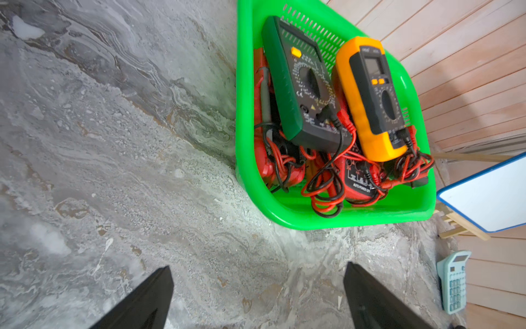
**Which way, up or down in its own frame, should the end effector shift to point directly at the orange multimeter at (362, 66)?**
up

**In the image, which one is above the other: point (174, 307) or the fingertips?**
the fingertips

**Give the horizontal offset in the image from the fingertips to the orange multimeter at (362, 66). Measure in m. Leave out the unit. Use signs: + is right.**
+0.116

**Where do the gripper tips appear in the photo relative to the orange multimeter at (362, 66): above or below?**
below

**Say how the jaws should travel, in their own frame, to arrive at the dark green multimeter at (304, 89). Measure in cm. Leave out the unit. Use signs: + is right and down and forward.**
(+4.6, -7.0, +13.7)

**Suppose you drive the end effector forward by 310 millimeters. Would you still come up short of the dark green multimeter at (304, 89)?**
no

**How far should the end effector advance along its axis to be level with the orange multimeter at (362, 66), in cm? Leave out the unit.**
16.9

